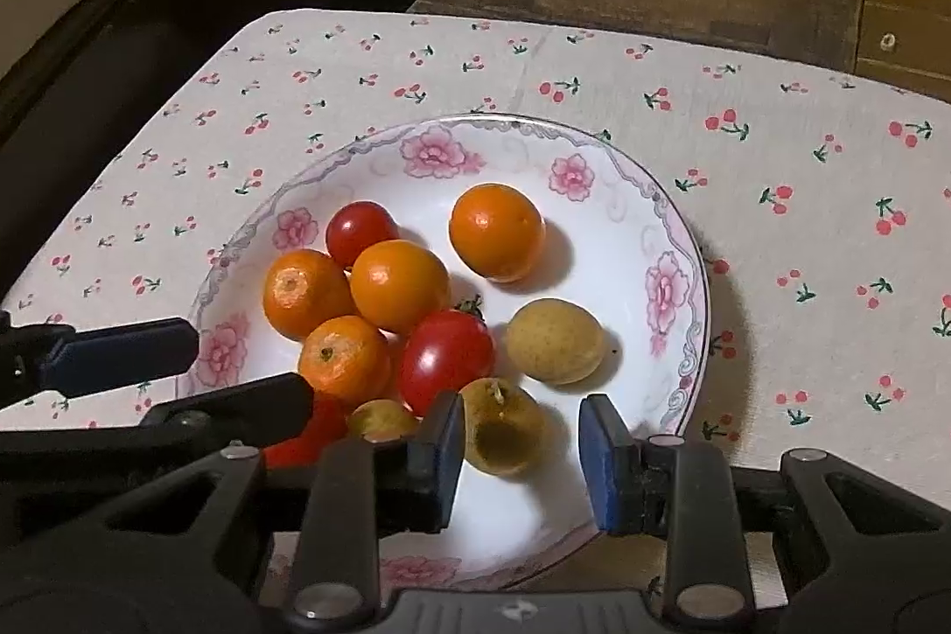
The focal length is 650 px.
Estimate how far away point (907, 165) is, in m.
0.23
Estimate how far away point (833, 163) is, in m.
0.24
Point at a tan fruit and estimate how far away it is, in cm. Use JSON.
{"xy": [504, 428], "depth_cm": 18.6}
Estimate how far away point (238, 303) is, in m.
0.24
